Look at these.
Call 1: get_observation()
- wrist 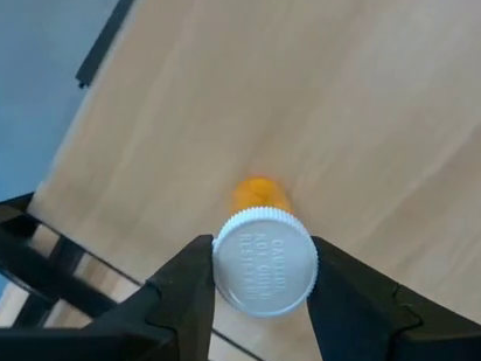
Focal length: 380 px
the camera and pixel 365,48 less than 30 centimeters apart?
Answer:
Yes
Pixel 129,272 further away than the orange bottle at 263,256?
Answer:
Yes
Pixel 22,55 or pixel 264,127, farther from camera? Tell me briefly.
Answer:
Pixel 22,55 lies farther out.
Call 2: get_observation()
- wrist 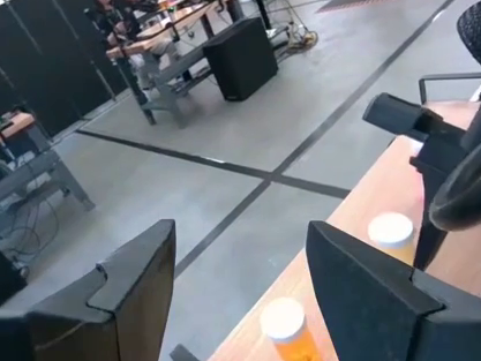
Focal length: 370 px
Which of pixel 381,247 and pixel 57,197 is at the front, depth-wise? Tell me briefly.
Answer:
Pixel 381,247 is closer.
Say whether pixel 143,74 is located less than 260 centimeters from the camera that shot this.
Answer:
No
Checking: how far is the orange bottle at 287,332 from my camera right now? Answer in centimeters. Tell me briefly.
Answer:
The orange bottle at 287,332 sits about 21.0 centimeters away.
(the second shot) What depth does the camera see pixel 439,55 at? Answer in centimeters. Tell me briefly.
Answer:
I'd estimate 267.7 centimeters.
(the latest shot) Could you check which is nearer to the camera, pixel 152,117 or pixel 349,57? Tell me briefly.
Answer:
The nearer one is pixel 349,57.
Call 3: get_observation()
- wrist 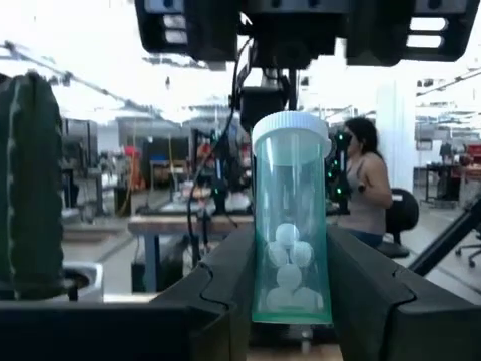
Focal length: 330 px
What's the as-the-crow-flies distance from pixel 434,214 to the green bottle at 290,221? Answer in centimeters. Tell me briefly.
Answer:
My estimate is 578.8 centimeters.
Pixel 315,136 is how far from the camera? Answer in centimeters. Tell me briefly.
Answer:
The camera is 10.5 centimeters from pixel 315,136.
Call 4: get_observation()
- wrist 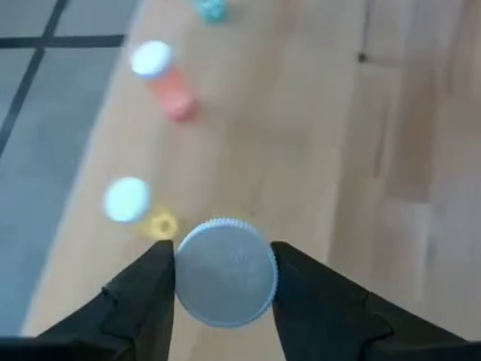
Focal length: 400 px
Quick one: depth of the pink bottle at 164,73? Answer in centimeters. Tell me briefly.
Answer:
Its depth is about 25.3 centimeters.
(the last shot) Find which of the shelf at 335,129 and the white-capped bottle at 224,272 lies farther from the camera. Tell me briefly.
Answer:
The farther one is the shelf.
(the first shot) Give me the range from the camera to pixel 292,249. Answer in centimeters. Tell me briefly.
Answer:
The camera is 8.7 centimeters from pixel 292,249.
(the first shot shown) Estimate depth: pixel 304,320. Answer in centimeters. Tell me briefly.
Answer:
The depth is 16.1 centimeters.
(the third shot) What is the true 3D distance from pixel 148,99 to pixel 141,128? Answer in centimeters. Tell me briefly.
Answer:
Around 47.0 centimeters, point to point.
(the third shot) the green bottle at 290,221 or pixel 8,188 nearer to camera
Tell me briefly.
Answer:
The green bottle at 290,221, by the look of it.
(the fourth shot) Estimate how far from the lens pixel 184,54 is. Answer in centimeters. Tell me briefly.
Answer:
31.9 centimeters.
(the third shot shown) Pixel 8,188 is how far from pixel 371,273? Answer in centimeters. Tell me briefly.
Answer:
Approximately 34.6 centimeters.
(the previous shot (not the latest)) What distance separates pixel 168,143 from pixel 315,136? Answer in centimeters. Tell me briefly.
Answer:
Just about 520.7 centimeters.
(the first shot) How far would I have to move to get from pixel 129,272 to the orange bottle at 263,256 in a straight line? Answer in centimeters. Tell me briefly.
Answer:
8.9 centimeters
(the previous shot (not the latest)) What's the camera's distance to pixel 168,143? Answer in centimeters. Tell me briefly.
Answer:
Depth: 515.5 centimeters.
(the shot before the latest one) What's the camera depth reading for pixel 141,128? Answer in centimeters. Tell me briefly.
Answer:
Maybe 514.7 centimeters.
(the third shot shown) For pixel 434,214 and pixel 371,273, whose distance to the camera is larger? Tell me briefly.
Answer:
Pixel 434,214 is the more distant one.
